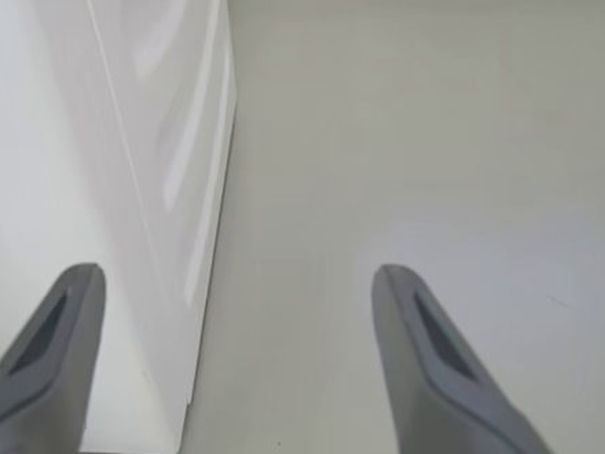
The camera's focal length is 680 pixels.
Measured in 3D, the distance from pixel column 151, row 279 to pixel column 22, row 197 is 4 in.
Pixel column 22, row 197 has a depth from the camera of 10 in.
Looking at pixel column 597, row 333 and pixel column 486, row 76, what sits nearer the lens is pixel column 597, row 333.
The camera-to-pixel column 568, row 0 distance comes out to 34 in.
